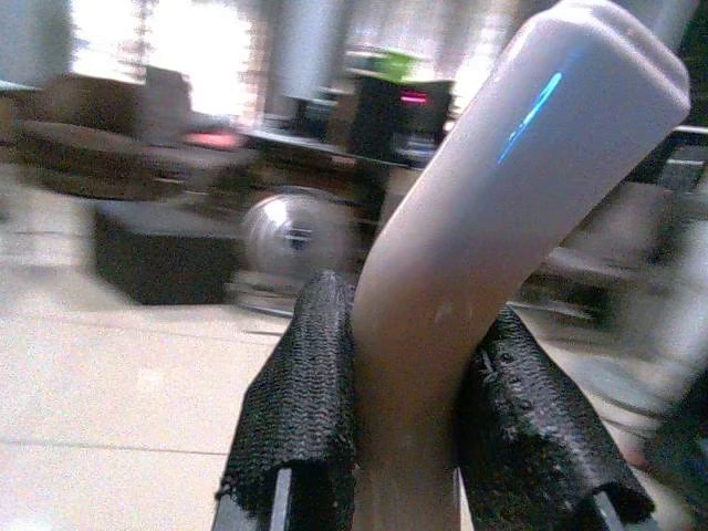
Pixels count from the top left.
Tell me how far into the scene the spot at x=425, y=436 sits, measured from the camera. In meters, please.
approx. 0.072 meters
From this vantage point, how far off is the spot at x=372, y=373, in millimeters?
approx. 70 millimeters
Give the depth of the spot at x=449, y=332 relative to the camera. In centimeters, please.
approx. 6.5 centimeters
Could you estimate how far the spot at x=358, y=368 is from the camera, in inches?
approx. 2.8 inches
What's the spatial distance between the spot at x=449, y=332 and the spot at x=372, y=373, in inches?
approx. 0.5 inches
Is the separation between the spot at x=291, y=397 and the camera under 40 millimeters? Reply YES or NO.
NO
